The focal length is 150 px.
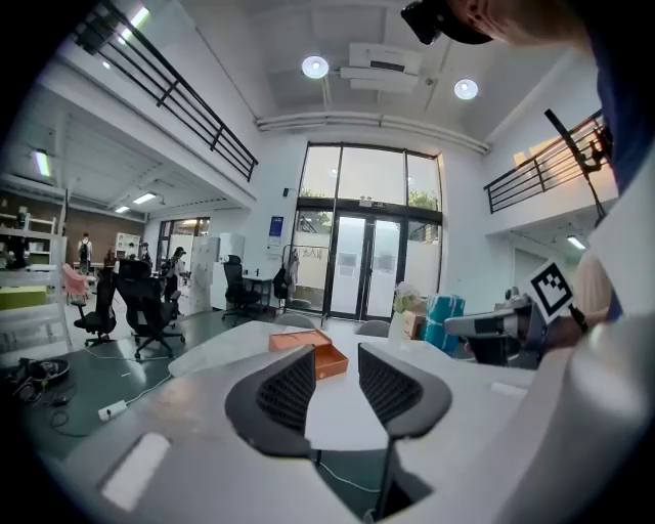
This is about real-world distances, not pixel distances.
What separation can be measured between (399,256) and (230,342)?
3.214 metres

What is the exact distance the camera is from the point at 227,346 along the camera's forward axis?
55.6 cm

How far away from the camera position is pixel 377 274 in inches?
124.95

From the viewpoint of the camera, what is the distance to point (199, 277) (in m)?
2.818

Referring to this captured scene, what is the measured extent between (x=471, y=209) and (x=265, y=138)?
5.319m

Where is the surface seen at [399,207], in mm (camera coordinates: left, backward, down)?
(-1473, -3069, -1300)

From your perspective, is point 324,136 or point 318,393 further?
point 324,136

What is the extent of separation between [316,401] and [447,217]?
12.356 feet

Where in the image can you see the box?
[330,361]

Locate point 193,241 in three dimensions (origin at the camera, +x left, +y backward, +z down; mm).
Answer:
(3234, -2886, -610)

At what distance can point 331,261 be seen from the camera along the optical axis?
3262 mm

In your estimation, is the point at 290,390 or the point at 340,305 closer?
the point at 290,390

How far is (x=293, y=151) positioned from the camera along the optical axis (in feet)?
10.323

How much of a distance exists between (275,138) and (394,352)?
15.804 feet

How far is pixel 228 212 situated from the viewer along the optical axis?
3.238 meters

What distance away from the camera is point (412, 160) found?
10.145 feet

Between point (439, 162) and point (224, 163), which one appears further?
point (439, 162)

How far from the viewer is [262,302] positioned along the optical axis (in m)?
2.984
